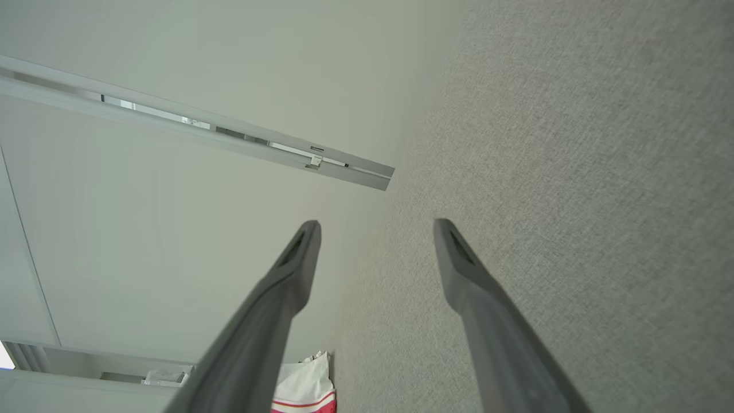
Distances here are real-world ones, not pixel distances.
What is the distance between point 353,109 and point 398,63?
0.490ft

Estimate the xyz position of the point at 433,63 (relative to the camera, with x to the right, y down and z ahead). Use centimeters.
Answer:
(16.1, -33.9, 66.7)

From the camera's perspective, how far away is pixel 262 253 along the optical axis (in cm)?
90.5

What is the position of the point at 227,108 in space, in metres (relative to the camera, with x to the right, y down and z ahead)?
(-0.333, -0.236, 0.680)

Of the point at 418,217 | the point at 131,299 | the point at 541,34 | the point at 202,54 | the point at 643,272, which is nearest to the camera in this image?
the point at 643,272

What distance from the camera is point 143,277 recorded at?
2.977 ft

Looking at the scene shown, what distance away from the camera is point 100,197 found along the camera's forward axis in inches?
29.92

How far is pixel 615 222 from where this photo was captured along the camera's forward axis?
134mm

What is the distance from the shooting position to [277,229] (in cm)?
86.5

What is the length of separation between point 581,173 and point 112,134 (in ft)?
3.067

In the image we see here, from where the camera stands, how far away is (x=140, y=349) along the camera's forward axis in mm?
1073

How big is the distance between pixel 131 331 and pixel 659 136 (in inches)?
56.71

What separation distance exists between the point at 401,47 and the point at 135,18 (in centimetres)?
57.8

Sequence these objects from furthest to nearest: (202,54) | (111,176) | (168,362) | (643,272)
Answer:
(168,362), (111,176), (202,54), (643,272)

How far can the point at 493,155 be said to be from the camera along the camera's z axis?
22.7 centimetres

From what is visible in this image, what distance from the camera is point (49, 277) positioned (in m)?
0.874

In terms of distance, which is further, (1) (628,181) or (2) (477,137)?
(2) (477,137)

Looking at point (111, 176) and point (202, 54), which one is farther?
point (111, 176)

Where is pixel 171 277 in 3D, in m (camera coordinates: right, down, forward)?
(-0.637, 0.235, 0.919)

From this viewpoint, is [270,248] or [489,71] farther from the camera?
[270,248]

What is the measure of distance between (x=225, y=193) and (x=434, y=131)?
0.656 metres

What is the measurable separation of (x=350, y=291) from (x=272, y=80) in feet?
1.666

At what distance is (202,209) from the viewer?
2.647 feet
